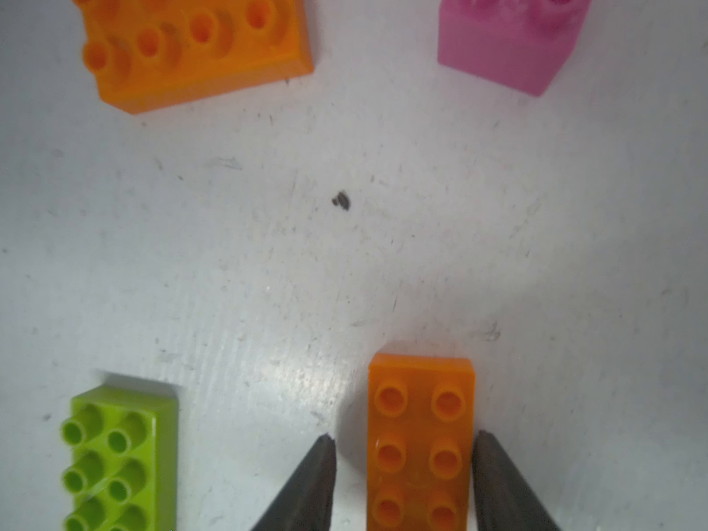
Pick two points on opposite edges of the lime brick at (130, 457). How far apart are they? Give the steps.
Actual size ≈ 3.5 cm
Edges: (71, 457), (175, 457)
Size in pixels = 175 − 71 = 104 px
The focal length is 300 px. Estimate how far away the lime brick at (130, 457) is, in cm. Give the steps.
Depth = focal length × actual size / size in pixels = 300 × 3.5 / 104 = 10.1 cm
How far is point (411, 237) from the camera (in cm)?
9.1
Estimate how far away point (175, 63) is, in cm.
8.4
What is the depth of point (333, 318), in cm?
9.6
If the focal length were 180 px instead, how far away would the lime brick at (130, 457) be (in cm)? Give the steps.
Depth = focal length × actual size / size in pixels = 180 × 3.5 / 104 = 6.1 cm
